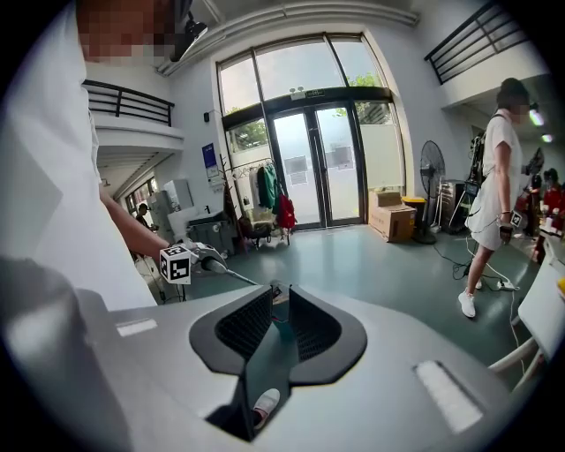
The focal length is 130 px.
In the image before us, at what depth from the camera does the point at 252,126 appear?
2294mm

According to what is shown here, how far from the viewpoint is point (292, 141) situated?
227.0cm

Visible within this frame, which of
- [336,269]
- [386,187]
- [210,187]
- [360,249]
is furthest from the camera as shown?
[210,187]

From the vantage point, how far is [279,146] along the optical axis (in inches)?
92.04

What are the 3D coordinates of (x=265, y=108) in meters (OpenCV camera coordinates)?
(-0.333, -2.147, 2.079)

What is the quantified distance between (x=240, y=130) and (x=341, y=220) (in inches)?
108.22

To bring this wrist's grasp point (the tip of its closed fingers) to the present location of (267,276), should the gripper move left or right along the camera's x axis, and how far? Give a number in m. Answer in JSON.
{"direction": "left", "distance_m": 0.190}

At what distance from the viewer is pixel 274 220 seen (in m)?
2.465

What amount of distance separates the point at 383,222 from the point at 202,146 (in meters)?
3.529

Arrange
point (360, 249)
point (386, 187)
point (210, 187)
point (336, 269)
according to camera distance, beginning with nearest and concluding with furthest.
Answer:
point (336, 269), point (360, 249), point (386, 187), point (210, 187)

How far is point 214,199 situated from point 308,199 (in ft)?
6.286

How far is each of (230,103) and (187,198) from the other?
2.253m

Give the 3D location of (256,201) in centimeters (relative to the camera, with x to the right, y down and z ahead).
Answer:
(-43.2, -31.6, 214.6)

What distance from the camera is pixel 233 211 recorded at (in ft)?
7.261

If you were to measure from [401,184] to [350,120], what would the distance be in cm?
159.4

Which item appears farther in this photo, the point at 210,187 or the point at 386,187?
the point at 210,187

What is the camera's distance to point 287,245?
228.5 centimetres

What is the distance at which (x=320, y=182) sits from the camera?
239.4 centimetres

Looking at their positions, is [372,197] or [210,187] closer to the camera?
[372,197]

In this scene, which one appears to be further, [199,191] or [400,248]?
[199,191]

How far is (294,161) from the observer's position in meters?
2.376

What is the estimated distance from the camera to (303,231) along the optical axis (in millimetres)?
2741

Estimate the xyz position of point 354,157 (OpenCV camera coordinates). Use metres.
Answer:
(1.317, -1.167, 2.148)

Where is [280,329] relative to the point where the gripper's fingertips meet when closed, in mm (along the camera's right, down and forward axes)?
(-11, 730, 696)

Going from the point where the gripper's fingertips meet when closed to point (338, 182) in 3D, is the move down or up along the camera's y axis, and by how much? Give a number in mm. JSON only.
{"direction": "up", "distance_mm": 780}

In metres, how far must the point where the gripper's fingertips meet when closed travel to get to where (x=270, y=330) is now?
1.150

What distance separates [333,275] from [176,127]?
412.3 centimetres
